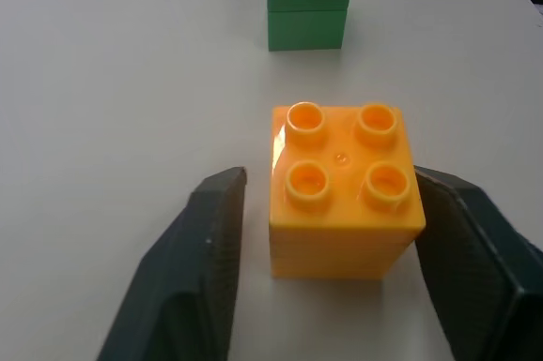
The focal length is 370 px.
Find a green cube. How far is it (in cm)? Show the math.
Location: (303, 30)
Endpoints: (267, 31), (343, 29)
Size in pixels = √((343 − 267)² + (31 − 29)²) = 76 px
Real size ≈ 3.1 cm
Depth = focal length × real size ÷ size in pixels = 370 × 3.1 ÷ 76 = 15.1 cm
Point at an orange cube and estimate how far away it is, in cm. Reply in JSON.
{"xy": [347, 211], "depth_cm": 7.6}
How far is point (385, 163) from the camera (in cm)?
7.6
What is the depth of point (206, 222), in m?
0.07
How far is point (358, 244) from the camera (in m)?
0.08
